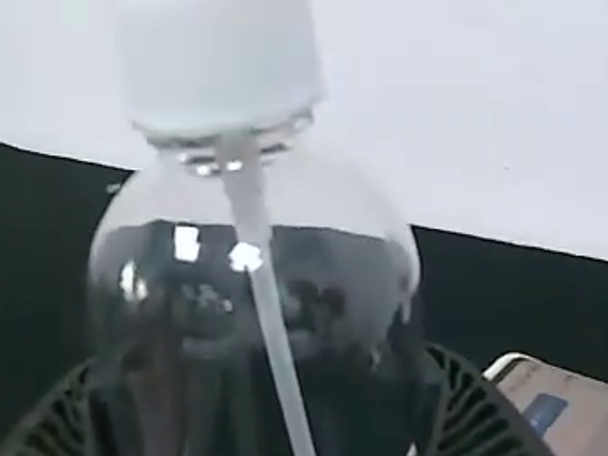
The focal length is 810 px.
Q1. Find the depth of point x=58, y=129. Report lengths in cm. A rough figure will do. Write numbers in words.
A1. Forty-four centimetres

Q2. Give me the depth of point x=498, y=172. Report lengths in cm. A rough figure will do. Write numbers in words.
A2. Thirty-four centimetres

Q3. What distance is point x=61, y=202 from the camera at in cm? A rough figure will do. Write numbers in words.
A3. Thirty-six centimetres

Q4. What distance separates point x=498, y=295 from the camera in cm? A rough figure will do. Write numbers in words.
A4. Twenty-eight centimetres

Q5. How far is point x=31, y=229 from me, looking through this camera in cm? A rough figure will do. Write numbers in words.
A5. Thirty-three centimetres

